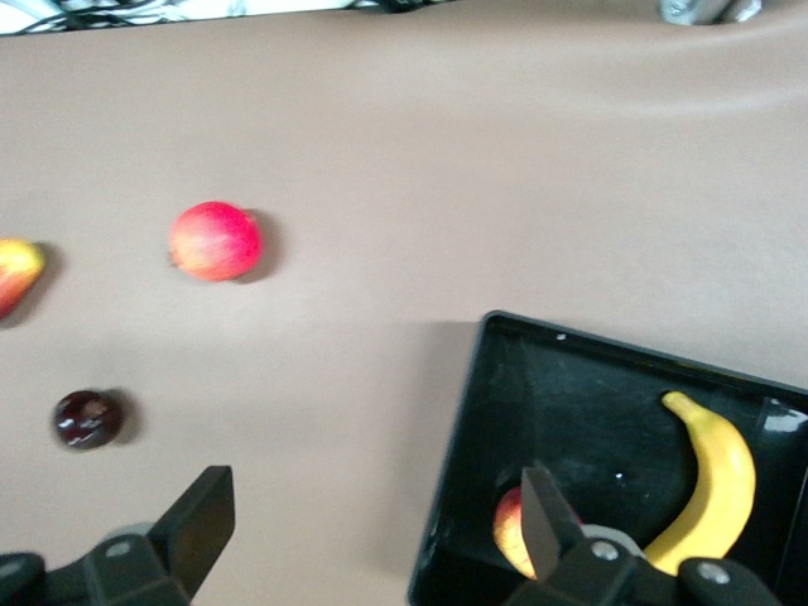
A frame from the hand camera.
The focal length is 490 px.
Prompt: Looking at the image, is the apple at (215, 239) situated on the gripper's left or right?
Response: left

Prompt: Along the direction of approach, how far does the apple at (215, 239) lie ahead of the tips? In inches, please. No need to be exact.
Response: about 11 in

Prompt: How far does the banana at (708, 527) sit to either side of the jaws? In inches, please. No need to be exact.
Response: right by 10 in

